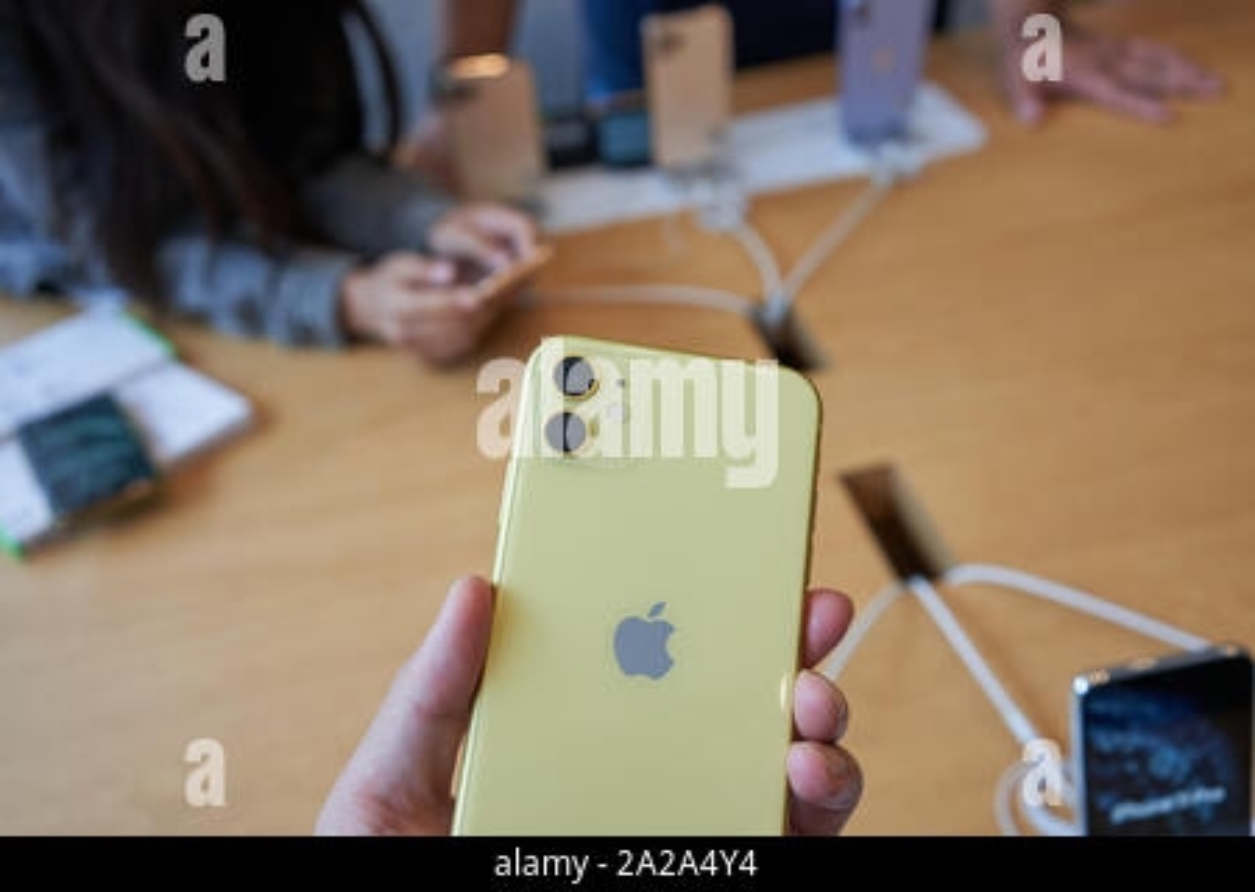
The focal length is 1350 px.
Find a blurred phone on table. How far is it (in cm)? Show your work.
Pixel: (492, 126)
Opposite edges: (475, 57), (508, 199)
Span in pixels = sqrt((508 - 475)^2 + (199 - 57)^2) = 146 px
Actual span: about 12.5 cm
Distance = focal length * actual span / span in pixels = 1350 * 12.5 / 146 = 115.6 cm
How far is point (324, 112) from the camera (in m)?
1.230
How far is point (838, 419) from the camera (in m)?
0.972
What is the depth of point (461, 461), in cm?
97.0
